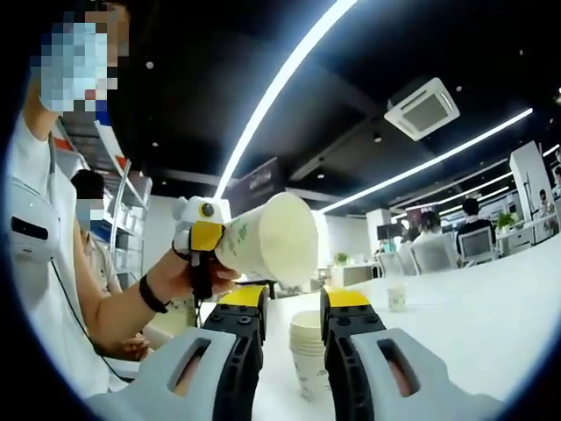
The distance between the lens and the surface at x=166, y=82 is 1.69 metres.
distance from the surface at x=347, y=235 to the surface at x=294, y=187 is roughly 2.91 metres
In this photo, of the surface at x=320, y=354 and the surface at x=361, y=128, the more distant one is the surface at x=361, y=128.
Between the surface at x=139, y=236 and the surface at x=347, y=235, the more distant from the lens is the surface at x=347, y=235.
